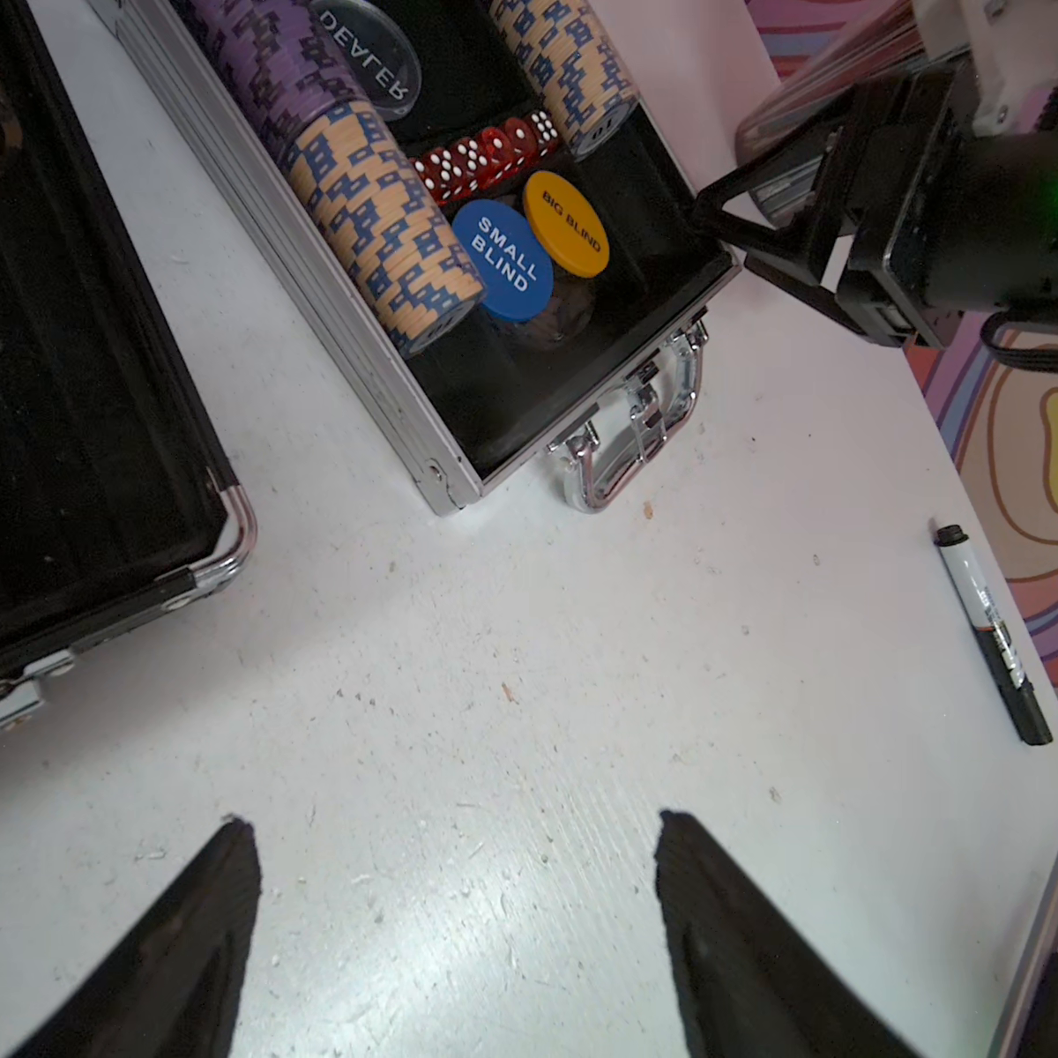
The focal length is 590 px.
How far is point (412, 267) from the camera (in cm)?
18.4
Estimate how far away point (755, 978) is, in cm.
6.4
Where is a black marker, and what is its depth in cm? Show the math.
Location: (1013, 681)
Edges: (946, 526), (1040, 744)
Apparent span = √((1040 - 946)² + (744 - 526)²) = 237 px
Real span ≈ 14.5 cm
Distance = focal length · real span / apparent span = 590 · 14.5 / 237 = 36.1 cm
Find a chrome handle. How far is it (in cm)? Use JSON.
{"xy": [601, 472], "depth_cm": 24.4}
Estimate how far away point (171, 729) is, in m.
0.164
